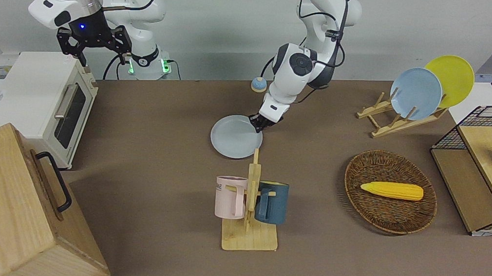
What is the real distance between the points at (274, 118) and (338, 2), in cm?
36.7
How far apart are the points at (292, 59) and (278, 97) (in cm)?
12.4
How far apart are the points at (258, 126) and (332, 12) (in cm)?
42.6
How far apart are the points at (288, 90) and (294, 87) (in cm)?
2.0
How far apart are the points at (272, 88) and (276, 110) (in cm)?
6.8
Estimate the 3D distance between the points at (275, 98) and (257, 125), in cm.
18.3
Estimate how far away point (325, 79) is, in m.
0.89
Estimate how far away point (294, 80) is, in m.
0.81
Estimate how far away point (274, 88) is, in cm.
87.5
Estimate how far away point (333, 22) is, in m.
0.85
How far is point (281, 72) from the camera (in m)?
0.82
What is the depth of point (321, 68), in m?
0.88
